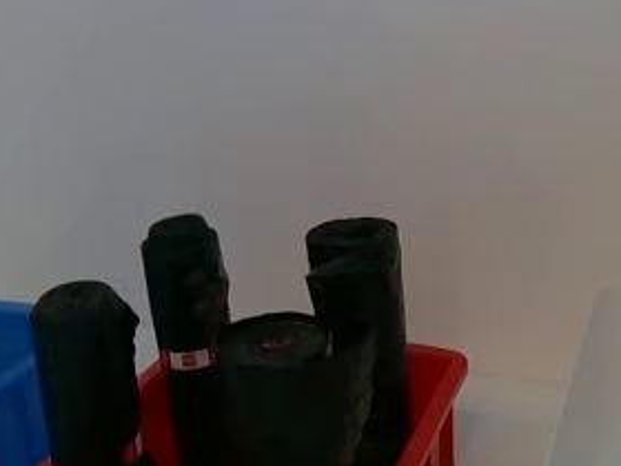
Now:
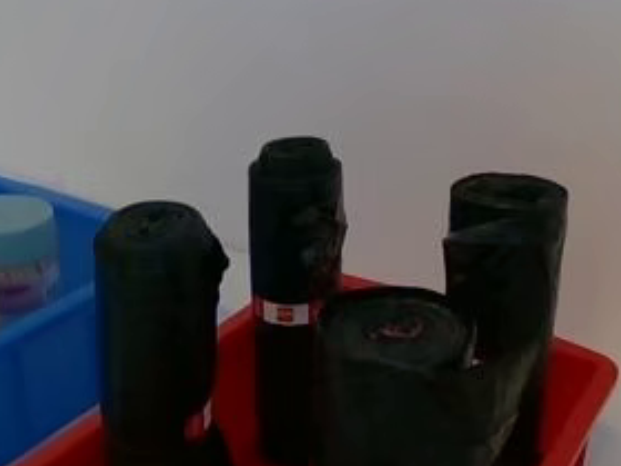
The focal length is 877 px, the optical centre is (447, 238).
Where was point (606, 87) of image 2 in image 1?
[426, 137]
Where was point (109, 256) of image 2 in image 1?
[44, 330]
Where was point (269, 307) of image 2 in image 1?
[175, 356]
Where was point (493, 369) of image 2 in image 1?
[345, 356]
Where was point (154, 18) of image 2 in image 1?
[31, 130]
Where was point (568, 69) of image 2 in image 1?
[394, 127]
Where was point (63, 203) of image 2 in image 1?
out of view
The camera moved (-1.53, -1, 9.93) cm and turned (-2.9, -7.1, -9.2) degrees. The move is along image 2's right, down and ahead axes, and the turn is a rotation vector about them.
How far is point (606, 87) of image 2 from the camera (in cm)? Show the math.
Same point in image 1: (426, 137)
Lens distortion: small
With the camera's turn undone = (426, 137) rotated by (2.9, 7.1, 9.2) degrees = (555, 98)
Shift in x = 555 - 606 = -51 px
Pixels from centre = 555 - 447 = 108 px
Depth = (focal length * move right - pixels from centre * move ahead) / shift = (877 * (-1.53) - 108 * 9.93) / (-51) = (-1341.81 - 1072.44) / (-51) = -2414.25 / (-51) = 47.3 cm
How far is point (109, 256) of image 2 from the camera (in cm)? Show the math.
Same point in image 1: (44, 330)
Lens distortion: small
With the camera's turn undone = (44, 330) rotated by (2.9, 7.1, 9.2) degrees = (164, 228)
Shift in x = 164 - 109 = 55 px
Pixels from centre = 164 - 447 = -283 px
Depth = (focal length * move right - pixels from centre * move ahead) / shift = (877 * (-1.53) - (-283) * 9.93) / 55 = (-1341.81 - (-2810.19)) / 55 = 1468.38 / 55 = 26.7 cm
